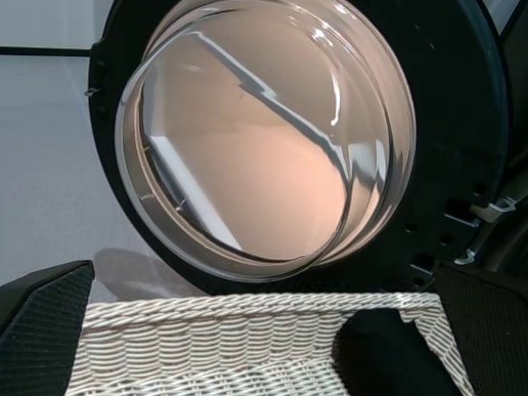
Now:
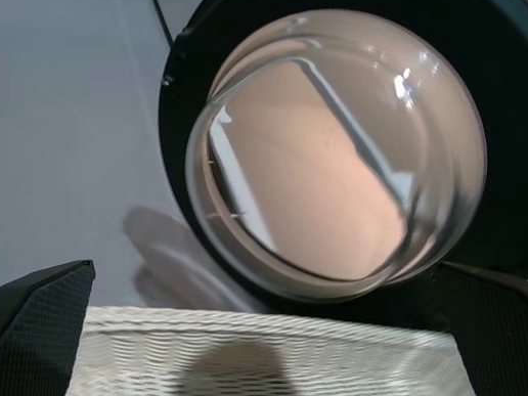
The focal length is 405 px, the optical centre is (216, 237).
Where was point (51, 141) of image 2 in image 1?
[4, 196]
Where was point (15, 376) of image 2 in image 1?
on the gripper
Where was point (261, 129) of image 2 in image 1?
[187, 113]
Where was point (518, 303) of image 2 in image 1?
on the gripper
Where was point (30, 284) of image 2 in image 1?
on the gripper
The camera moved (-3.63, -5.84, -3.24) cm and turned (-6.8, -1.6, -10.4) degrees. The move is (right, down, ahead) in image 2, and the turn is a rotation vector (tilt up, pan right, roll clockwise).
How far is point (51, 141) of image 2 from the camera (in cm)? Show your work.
Match in image 1: (4, 196)
Lens distortion: small
Corrected for the turn = (4, 196) rotated by (6.8, 1.6, 10.4) degrees = (28, 110)
Disparity in y = 110 − 141 = -31 px
Pixels from centre = 110 − 237 = -127 px
Depth = (focal length × move down − pixels from centre × move ahead) / disparity = (405 × (-5.84) − (-127) × (-3.24)) / (-31) = (-2365.2 − 411.48) / (-31) = -2776.68 / (-31) = 89.6 cm
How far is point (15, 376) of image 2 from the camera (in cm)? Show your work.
Match in image 1: it moves with the camera, so can't triangulate
Estimated depth ≈ 7.4 cm
